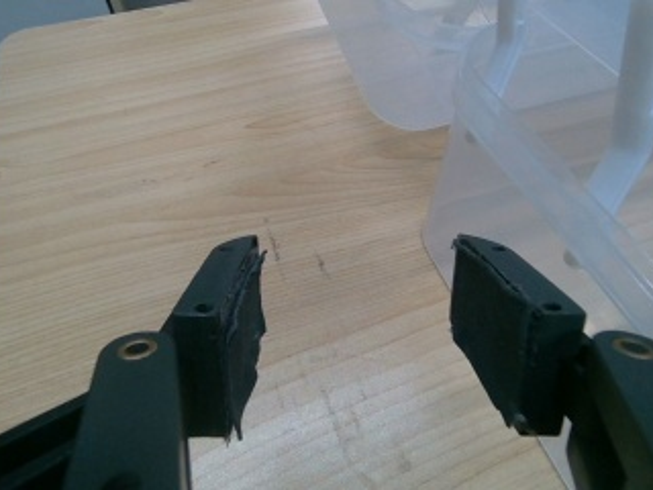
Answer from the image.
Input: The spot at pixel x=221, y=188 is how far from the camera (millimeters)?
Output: 262
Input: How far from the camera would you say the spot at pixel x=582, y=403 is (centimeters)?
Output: 7
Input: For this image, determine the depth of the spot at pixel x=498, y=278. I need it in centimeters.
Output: 8
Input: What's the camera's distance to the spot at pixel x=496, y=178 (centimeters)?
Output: 17
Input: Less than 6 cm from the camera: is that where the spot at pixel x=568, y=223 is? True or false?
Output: false
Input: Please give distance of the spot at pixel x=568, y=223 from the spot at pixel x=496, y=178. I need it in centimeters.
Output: 4
